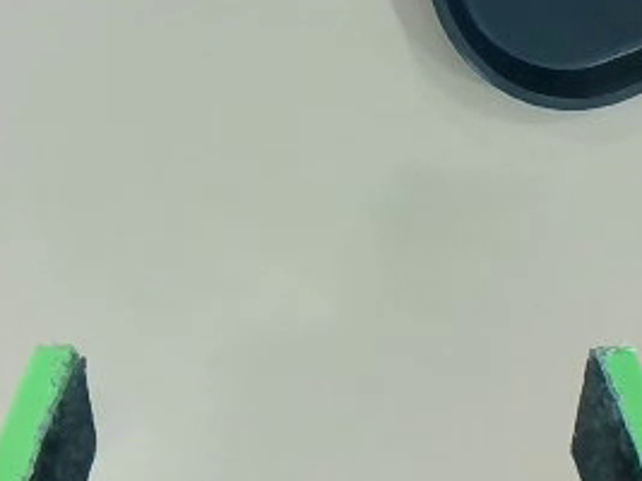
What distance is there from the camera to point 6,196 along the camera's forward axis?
32.5 centimetres

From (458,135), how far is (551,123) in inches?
1.54

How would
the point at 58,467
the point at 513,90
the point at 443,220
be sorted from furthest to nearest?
the point at 443,220 > the point at 513,90 > the point at 58,467

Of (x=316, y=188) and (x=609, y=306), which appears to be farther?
(x=609, y=306)

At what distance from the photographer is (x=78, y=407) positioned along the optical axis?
0.410ft

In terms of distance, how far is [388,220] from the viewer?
0.343 metres

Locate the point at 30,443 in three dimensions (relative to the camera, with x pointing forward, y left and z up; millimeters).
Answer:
(106, 37, -27)

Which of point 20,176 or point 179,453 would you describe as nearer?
point 20,176

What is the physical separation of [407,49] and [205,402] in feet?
0.549

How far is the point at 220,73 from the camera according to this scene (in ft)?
1.042

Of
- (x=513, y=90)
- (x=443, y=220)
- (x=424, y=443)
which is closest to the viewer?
(x=513, y=90)

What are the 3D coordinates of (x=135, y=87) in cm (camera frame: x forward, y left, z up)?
(31.6, 6.9, 5.6)

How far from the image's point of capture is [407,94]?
1.075 ft

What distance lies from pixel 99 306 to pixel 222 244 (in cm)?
5.7

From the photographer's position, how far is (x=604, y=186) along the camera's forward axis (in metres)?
0.348

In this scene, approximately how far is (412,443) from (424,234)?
98 mm

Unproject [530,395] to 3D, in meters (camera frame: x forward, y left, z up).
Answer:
(0.377, -0.093, -0.070)

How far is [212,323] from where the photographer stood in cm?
35.0

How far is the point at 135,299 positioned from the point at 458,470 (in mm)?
164

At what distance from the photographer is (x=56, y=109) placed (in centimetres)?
31.6

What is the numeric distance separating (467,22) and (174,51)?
0.110 m

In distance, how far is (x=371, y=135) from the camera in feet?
1.087

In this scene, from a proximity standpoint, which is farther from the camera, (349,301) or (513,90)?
(349,301)
